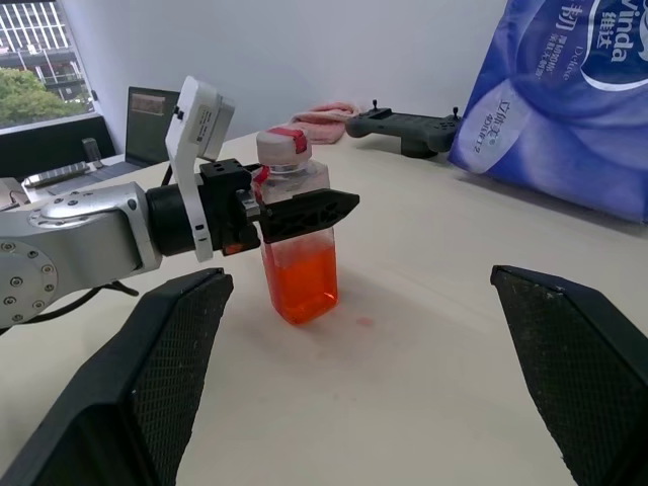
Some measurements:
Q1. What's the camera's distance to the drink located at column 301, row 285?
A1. 32.4 centimeters

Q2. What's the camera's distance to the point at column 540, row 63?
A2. 46.1 centimeters

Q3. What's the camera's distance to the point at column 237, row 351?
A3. 32.6 centimeters

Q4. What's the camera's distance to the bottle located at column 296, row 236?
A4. 28.6 centimeters

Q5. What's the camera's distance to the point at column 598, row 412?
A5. 6.5 centimeters

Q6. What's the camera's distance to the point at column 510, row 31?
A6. 48.5 centimeters

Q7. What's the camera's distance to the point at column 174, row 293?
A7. 7.9 centimeters

